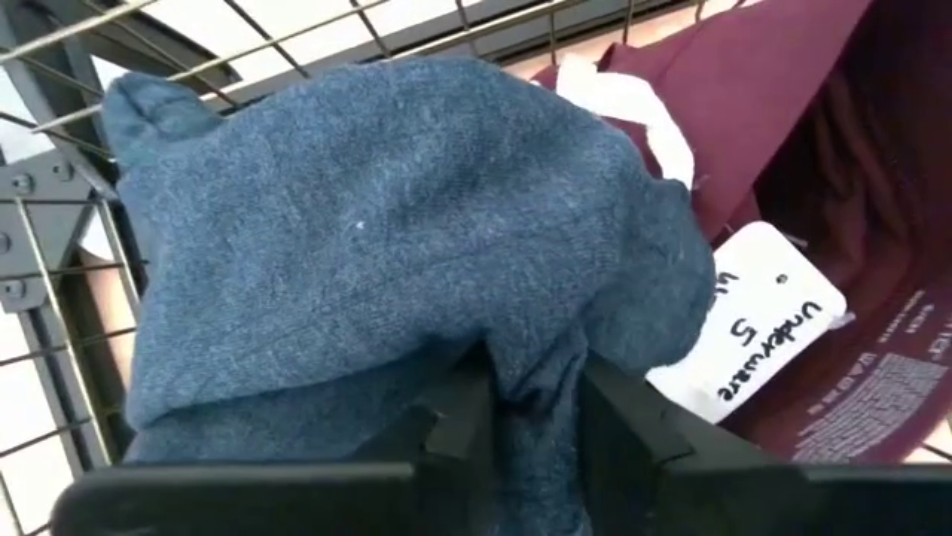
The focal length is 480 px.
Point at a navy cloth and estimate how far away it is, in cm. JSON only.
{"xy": [414, 213], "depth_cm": 8.5}
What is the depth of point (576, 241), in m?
0.085
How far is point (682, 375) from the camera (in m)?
0.101
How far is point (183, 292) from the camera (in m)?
0.087
